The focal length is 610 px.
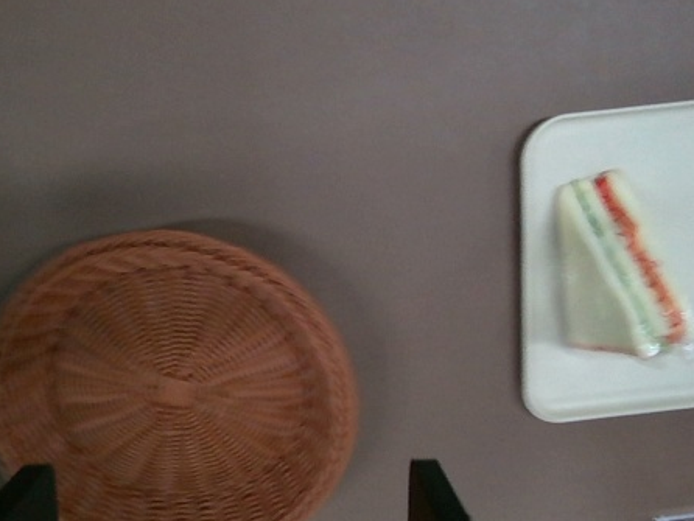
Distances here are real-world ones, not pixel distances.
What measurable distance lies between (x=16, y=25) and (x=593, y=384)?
554 millimetres

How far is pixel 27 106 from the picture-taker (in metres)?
0.45

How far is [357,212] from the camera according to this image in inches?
19.28

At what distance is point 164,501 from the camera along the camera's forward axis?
20.75 inches

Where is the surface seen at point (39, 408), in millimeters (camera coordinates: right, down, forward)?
(-257, 124, 487)

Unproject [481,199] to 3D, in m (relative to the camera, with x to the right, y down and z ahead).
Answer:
(0.108, -0.049, 0.495)

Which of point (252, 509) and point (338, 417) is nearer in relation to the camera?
point (338, 417)

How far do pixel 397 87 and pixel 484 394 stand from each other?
0.905ft

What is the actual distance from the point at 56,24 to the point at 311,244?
0.25 metres

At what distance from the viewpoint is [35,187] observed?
1.525ft

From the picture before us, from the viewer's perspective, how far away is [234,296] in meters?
0.48

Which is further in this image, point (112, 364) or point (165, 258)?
point (112, 364)

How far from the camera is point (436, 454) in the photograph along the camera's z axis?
557 millimetres

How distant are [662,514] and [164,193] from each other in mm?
549

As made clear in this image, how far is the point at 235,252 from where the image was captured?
17.04 inches

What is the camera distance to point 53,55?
1.444ft

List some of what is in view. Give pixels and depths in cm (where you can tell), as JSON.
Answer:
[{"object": "clear-wrapped triangular sandwich", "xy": [620, 266]}, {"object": "round reddish-brown wicker basket", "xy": [170, 391], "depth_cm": 50.4}]

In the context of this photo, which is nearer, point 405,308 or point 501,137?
point 501,137
